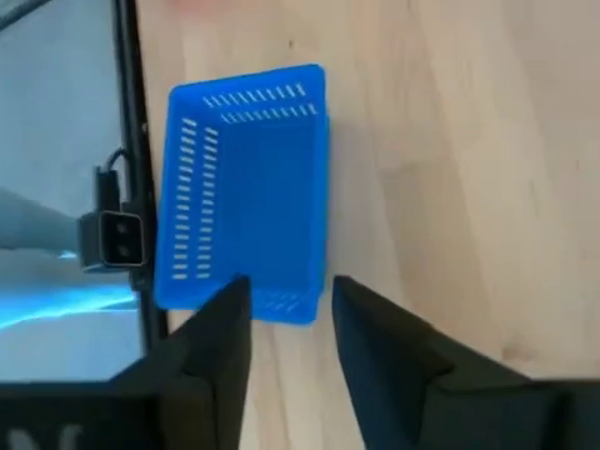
Operator: I'd like the distance from the camera to the blue basket at pixel (245,188). Roughly is fine.
Robot: 31cm
Operator: camera distance: the surface at (58,346) less than the surface at (475,161)? Yes or no?
Robot: no
Operator: What's the camera's distance to the wooden table at pixel (488,175)? Roughly is fine.
Robot: 25cm
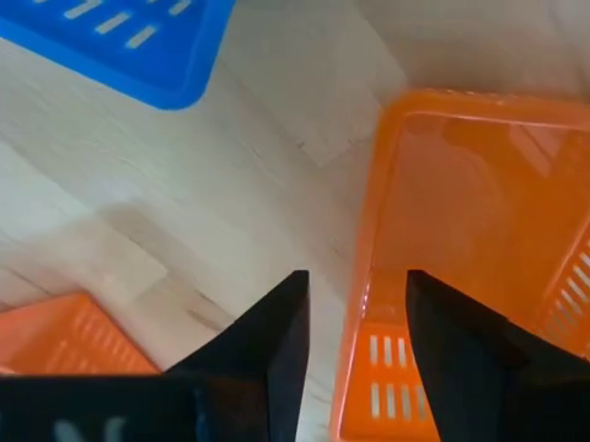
Operator: I'd like the distance from the camera to the orange basket at pixel (523,233). Roughly is fine.
Robot: 16cm
Operator: camera distance: the surface at (111,177) less than the surface at (138,66)? Yes or no?
Robot: no
Operator: What's the camera's distance to the surface at (58,149)? Roughly is fine.
Robot: 17cm
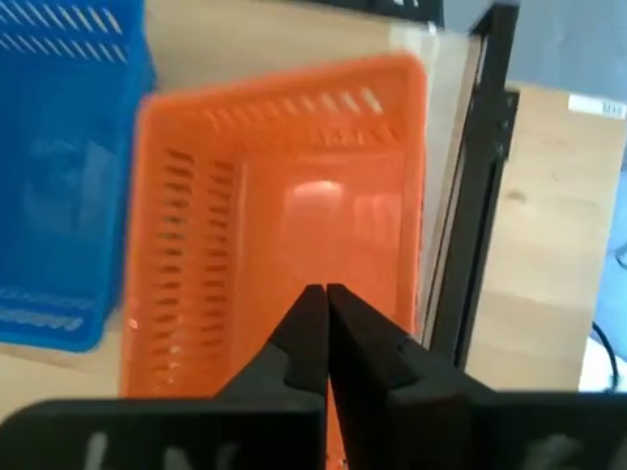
Operator: I'd like the distance from the camera to the surface at (602,306). Roughly is fine.
Robot: 132cm
Operator: camera distance: the surface at (579,189) less than the surface at (578,34)? Yes or no?
Robot: yes
Operator: What's the camera's distance to the surface at (517,213)? Roughly is fine.
Robot: 38cm
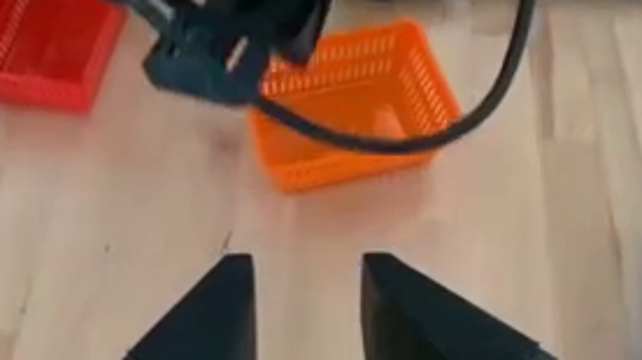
Operator: I'd like the distance from the camera to the orange basket at pixel (354,101). Roughly is fine.
Robot: 64cm
Operator: camera distance: the surface at (98,45) less than the surface at (403,321)? Yes or no?
Robot: no
Operator: What's the camera's distance to the surface at (315,101)? Roughly is fine.
Robot: 64cm
